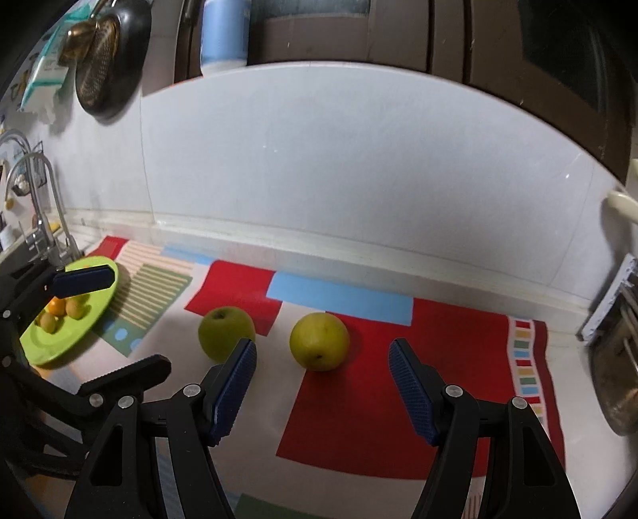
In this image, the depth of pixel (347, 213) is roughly 9.9 inches.
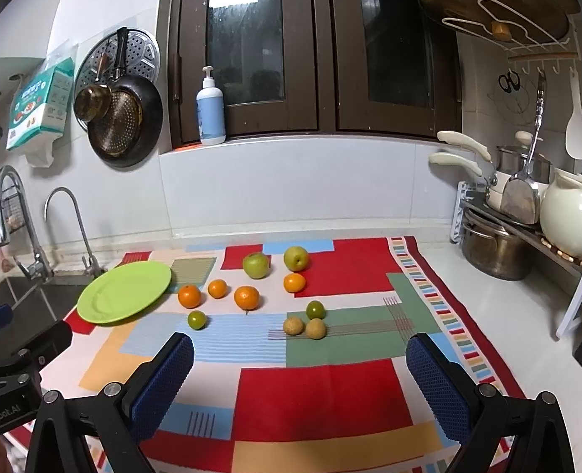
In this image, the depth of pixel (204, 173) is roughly 21.5 inches.
